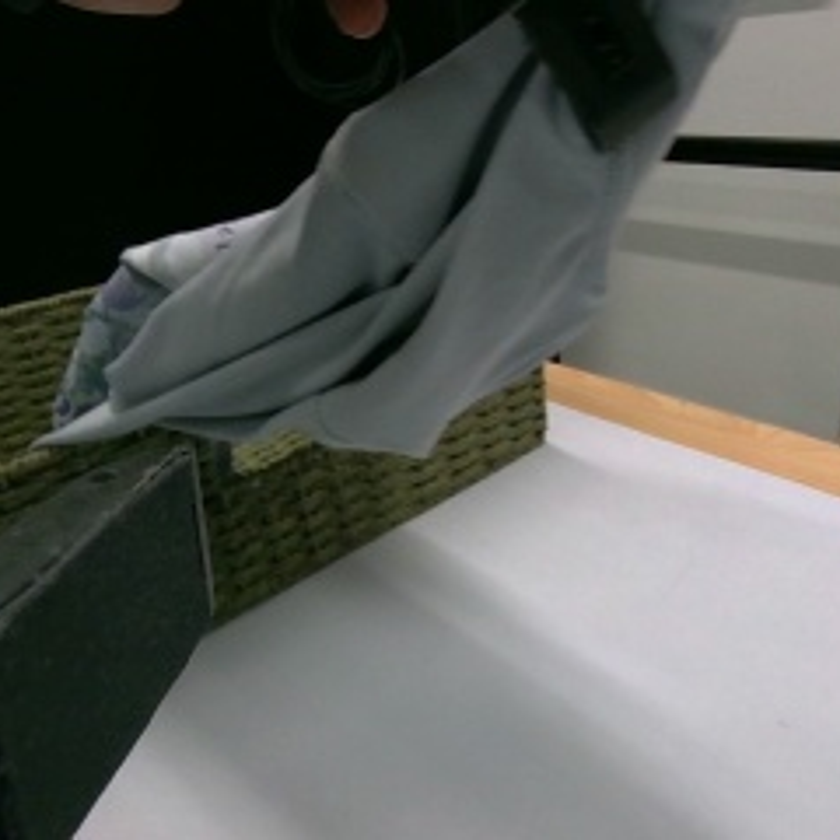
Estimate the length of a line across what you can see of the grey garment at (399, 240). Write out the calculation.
Actual size ≈ 8.4 cm
Edges: (334, 136), (494, 391)
Size in pixels = √((494 − 334)² + (391 − 136)²) = 301 px
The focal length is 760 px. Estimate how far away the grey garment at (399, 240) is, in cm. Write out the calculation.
Distance from the camera = focal length × actual size ÷ size in pixels = 760 × 8.4 ÷ 301 = 21.2 cm
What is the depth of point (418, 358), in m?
0.208
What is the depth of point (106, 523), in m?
0.073
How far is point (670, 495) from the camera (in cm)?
46.0
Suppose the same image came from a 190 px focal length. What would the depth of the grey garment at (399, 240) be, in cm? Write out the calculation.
Distance from the camera = focal length × actual size ÷ size in pixels = 190 × 8.4 ÷ 301 = 5.3 cm
